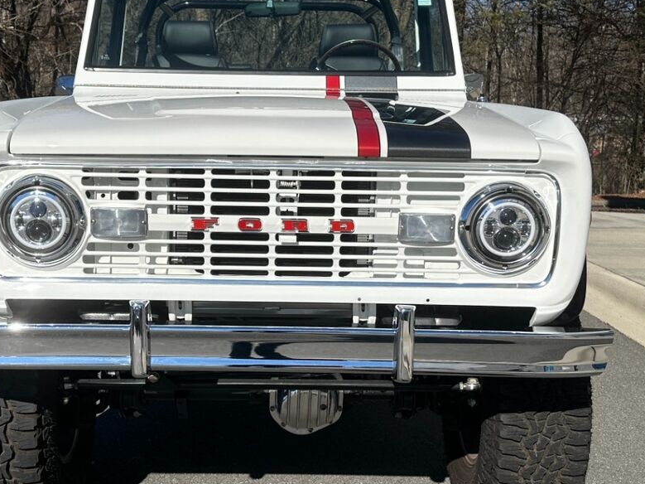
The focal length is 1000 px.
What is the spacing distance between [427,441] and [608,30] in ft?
77.4

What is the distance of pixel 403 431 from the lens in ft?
15.0

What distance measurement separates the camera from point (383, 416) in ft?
15.7

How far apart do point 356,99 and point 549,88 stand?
26.6 metres

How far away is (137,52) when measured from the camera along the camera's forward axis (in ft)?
14.7

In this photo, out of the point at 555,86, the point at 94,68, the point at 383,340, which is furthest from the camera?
the point at 555,86

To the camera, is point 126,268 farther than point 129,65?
No

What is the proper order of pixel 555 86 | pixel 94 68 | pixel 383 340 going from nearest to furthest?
pixel 383 340, pixel 94 68, pixel 555 86

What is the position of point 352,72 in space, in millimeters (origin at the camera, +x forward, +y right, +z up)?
(4399, 129, 746)

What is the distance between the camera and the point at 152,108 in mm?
3322

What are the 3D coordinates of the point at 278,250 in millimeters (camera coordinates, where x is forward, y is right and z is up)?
(2914, -130, -25)

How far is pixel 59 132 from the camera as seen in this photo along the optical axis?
111 inches

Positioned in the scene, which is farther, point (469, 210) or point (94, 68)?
point (94, 68)

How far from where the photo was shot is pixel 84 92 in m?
4.26

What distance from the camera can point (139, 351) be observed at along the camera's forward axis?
269 cm

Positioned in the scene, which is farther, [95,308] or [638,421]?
[638,421]

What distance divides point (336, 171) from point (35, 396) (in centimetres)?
115

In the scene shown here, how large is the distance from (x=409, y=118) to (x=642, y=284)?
16.3 ft

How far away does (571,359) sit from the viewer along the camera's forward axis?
286 cm

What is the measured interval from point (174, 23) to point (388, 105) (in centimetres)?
134

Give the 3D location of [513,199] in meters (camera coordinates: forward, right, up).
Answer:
(2.93, 0.55, 0.12)

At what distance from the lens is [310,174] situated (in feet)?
9.43

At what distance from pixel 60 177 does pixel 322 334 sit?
872mm
